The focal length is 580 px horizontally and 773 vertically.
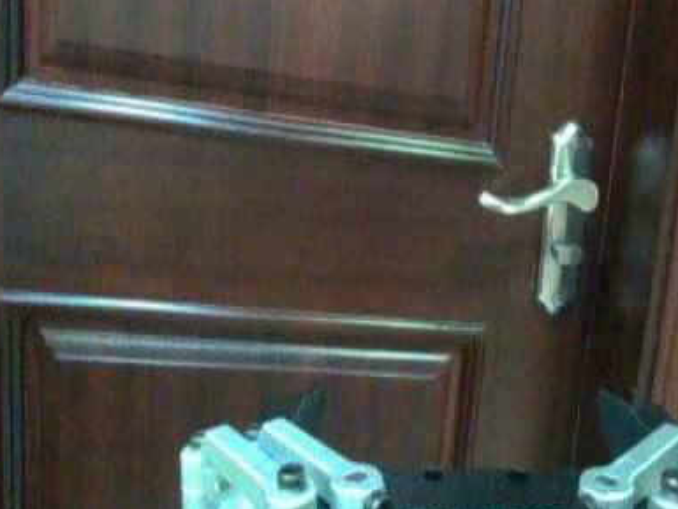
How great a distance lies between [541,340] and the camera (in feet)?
2.021

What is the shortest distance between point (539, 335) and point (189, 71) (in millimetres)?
412

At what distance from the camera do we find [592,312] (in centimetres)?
58.7

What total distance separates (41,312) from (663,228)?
1.920 feet

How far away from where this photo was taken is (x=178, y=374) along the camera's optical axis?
0.614 meters

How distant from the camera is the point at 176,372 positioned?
0.613 meters

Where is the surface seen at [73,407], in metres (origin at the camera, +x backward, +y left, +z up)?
(-0.616, 0.252, -0.110)

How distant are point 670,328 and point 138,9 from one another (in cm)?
52.9

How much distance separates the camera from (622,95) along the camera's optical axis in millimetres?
542

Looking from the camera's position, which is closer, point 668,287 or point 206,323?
point 668,287

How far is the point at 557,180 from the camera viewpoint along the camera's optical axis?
0.566 metres

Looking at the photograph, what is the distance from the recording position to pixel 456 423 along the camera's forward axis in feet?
2.090

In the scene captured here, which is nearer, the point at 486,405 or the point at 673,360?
the point at 673,360

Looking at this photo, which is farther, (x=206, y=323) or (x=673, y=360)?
(x=206, y=323)

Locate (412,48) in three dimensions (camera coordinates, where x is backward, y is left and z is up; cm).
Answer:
(-55.4, -7.5, 15.3)

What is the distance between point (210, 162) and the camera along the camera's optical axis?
571mm

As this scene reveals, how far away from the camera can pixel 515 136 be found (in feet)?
1.865

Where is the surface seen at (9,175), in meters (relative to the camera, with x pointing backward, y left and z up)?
(-0.568, 0.289, 0.055)

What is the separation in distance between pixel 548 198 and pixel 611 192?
7.7cm

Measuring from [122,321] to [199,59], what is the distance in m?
0.206

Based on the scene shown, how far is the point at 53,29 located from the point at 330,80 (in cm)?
24.1
